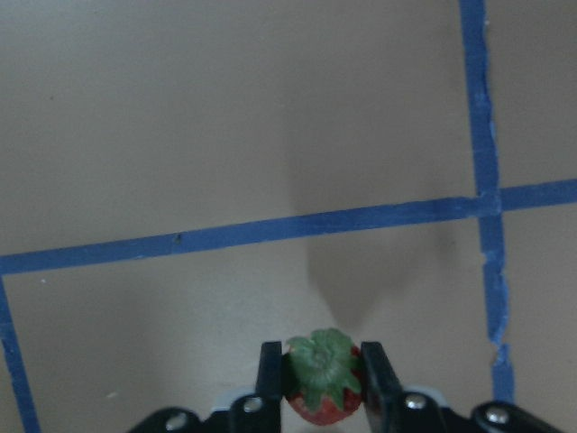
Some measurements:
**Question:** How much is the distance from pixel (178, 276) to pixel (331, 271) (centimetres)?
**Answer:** Roughly 7.2 centimetres.

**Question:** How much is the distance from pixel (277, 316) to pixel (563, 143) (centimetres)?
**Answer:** Roughly 14.3 centimetres.

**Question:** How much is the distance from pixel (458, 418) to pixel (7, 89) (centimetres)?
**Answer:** Roughly 22.7 centimetres.

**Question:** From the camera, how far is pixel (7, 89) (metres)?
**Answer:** Roughly 0.195 metres from the viewpoint.

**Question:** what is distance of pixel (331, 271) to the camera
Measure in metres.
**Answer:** Estimated at 0.189 metres.

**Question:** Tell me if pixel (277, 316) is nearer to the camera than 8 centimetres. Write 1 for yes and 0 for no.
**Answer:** 0

